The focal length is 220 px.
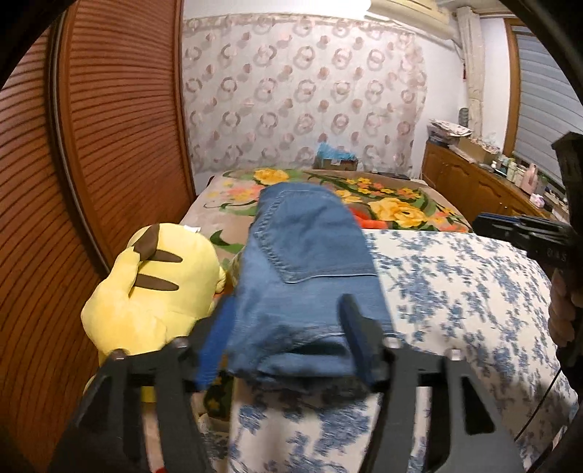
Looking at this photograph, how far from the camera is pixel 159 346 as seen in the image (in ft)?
0.873

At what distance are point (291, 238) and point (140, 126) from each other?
26.90 inches

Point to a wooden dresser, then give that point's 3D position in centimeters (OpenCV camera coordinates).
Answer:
(474, 189), at (142.1, -41.3, 122.3)

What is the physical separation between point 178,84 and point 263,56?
3.330 feet

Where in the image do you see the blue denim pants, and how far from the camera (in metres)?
[310, 262], 0.228 metres

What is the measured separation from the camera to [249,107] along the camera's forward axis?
5.150 ft

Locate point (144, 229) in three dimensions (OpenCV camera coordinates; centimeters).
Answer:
(-29.4, -3.0, 40.2)

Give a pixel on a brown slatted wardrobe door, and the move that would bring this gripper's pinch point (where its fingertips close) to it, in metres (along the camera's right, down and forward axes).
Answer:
[109, 146], offset (-0.470, -0.298, 0.291)

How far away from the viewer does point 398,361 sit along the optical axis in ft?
0.206

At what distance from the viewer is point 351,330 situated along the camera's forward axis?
0.089 meters

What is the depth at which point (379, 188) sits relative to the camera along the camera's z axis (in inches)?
45.56

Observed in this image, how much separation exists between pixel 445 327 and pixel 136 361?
28.4cm

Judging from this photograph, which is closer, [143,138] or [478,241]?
[478,241]

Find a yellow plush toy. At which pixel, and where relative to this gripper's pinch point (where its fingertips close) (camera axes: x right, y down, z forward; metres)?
(157, 287), offset (-0.228, 0.042, 0.217)

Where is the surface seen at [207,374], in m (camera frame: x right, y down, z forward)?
(-0.030, 0.049, 0.071)

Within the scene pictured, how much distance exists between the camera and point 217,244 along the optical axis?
637 mm

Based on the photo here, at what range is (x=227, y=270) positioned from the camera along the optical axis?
55.6 centimetres

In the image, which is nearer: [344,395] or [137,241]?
[344,395]

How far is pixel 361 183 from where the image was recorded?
3.931ft

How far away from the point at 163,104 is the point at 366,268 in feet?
3.026

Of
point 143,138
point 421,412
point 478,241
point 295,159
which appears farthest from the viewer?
point 295,159
